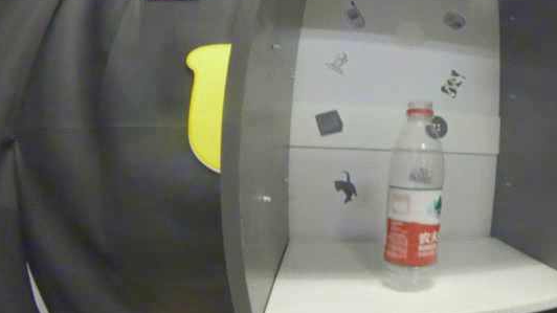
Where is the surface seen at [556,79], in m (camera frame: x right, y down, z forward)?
(0.356, -0.128, 0.321)

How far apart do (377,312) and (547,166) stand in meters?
0.32

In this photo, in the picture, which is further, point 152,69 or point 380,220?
point 152,69

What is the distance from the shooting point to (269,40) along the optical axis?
0.31 meters

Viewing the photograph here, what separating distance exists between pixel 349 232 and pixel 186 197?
35.7 cm

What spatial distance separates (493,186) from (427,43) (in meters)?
0.32

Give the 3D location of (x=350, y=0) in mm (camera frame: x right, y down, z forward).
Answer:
(105, -318, 535)

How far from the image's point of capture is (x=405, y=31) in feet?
1.72

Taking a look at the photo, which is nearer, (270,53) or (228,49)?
(270,53)

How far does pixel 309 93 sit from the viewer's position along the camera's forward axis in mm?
545

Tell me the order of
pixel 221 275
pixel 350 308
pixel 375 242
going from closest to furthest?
pixel 350 308
pixel 375 242
pixel 221 275

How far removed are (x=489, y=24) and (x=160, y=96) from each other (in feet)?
2.29

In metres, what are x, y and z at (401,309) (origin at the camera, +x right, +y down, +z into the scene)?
(0.112, 0.176, 0.288)

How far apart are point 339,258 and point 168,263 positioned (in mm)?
445

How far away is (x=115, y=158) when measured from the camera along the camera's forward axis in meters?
0.71

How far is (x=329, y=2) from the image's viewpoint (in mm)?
540

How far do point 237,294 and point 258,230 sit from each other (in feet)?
0.24

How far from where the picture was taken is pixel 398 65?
52.6 cm

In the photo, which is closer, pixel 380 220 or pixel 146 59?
pixel 380 220

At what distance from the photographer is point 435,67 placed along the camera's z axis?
20.31 inches

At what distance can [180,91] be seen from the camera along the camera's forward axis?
71.4 centimetres

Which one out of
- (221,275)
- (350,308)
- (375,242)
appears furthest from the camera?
(221,275)

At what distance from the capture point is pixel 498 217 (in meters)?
0.48
